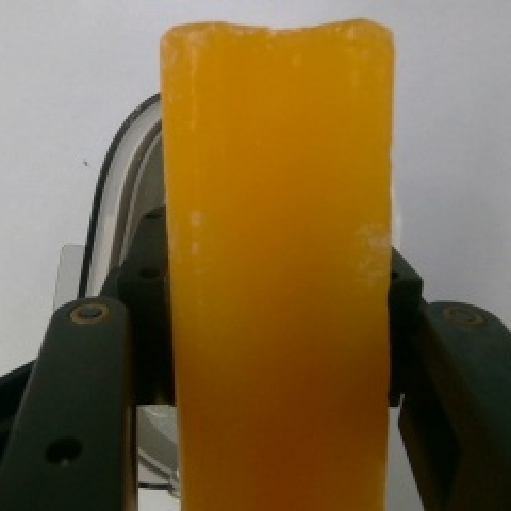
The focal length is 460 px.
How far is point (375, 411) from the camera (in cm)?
7.6
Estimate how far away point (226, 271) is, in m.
0.07
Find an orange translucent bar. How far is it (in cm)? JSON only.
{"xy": [277, 96], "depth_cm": 7.0}
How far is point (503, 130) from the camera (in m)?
0.17
